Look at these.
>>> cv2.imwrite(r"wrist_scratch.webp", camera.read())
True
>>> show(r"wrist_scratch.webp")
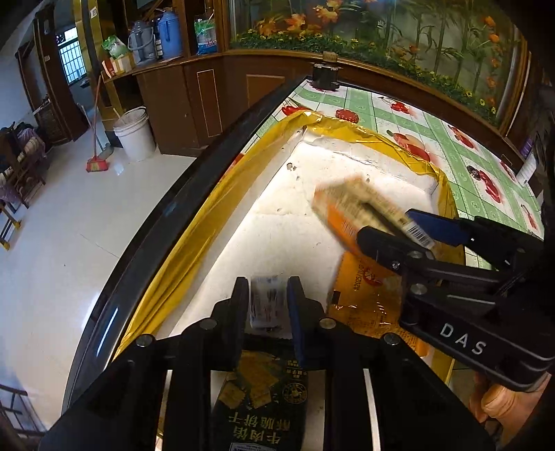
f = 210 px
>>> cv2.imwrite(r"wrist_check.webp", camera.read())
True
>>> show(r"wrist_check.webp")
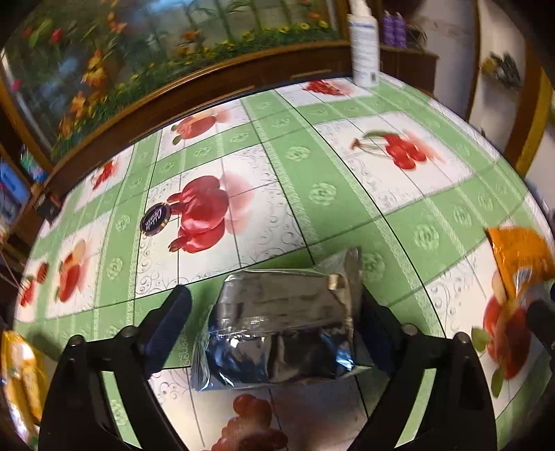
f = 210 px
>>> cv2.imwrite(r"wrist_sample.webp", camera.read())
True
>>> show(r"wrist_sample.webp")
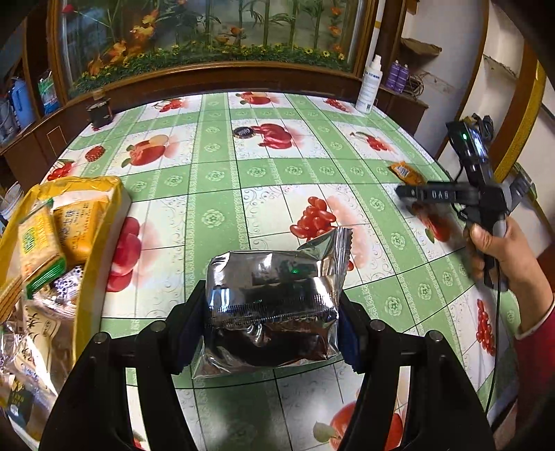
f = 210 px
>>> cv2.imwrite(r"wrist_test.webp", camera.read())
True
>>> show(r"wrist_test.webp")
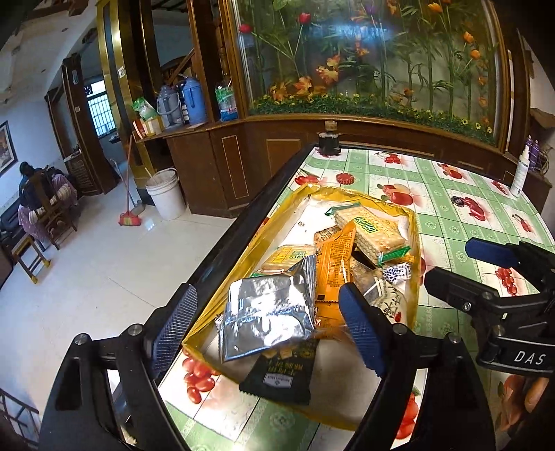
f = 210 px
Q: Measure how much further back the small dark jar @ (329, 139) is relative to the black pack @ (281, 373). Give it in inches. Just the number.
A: 15.2
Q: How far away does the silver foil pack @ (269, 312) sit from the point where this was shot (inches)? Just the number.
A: 6.0
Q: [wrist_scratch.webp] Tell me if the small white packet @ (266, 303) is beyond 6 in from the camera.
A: no
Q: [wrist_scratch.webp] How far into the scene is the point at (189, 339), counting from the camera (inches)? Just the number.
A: 2.6
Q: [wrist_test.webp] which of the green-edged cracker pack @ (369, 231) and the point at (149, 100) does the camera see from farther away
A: point at (149, 100)
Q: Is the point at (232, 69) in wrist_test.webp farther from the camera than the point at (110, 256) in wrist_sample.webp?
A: yes
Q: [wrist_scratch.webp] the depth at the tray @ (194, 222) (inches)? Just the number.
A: 4.9
